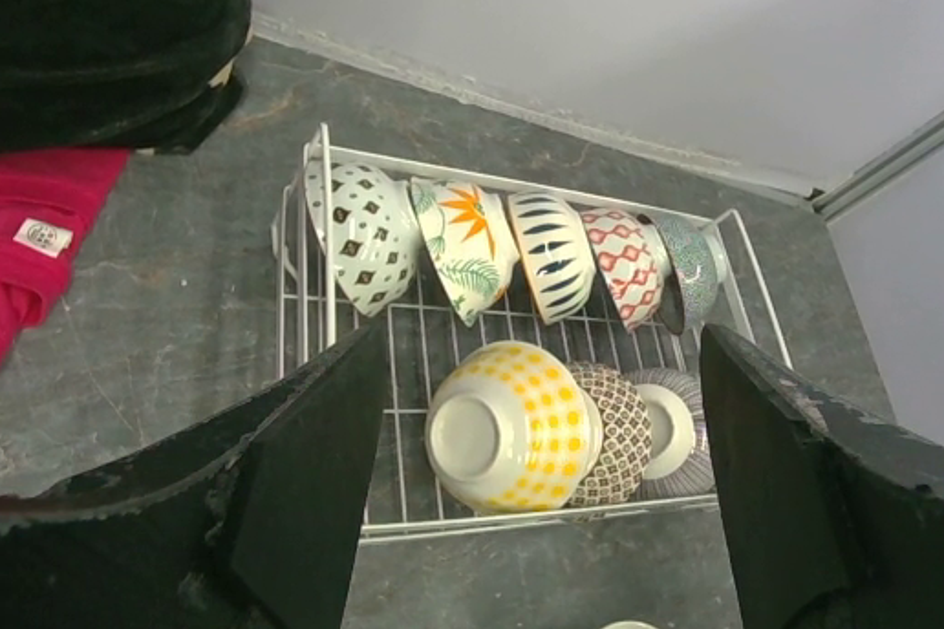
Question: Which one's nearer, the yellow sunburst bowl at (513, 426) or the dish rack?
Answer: the yellow sunburst bowl

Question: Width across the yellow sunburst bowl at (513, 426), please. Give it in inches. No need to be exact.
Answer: 4 inches

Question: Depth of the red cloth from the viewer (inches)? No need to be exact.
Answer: 18 inches

